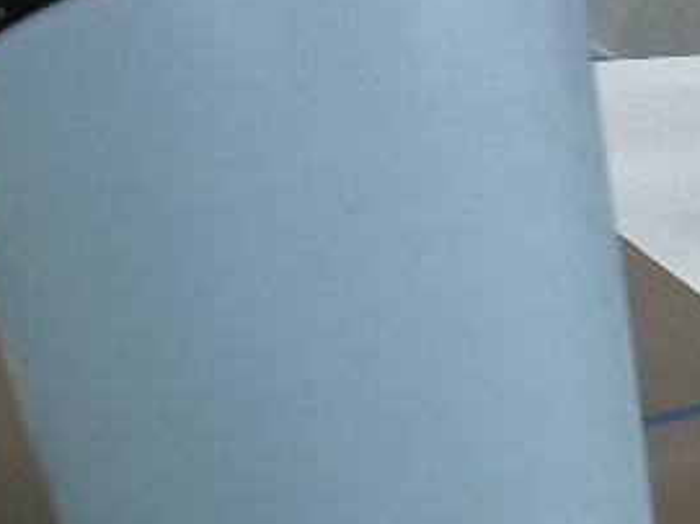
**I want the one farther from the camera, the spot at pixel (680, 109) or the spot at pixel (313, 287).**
the spot at pixel (680, 109)

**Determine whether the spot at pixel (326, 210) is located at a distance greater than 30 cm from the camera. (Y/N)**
N.

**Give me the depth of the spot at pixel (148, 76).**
Its depth is about 14.5 cm.

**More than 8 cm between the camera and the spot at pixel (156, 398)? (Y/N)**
Y.

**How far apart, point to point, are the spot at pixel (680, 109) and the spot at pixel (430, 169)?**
Just about 144.9 cm.

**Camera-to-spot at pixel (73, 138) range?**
14.8 cm or so.

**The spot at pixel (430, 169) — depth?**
Approximately 14.9 cm.

